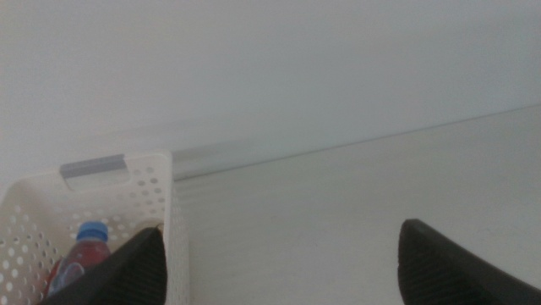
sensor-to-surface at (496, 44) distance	60.2 cm
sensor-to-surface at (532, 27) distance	59.5 cm
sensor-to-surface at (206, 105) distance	55.8 cm
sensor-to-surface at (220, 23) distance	48.9 cm
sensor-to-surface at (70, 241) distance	49.6 cm
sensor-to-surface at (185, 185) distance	62.1 cm
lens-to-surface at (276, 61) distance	54.1 cm
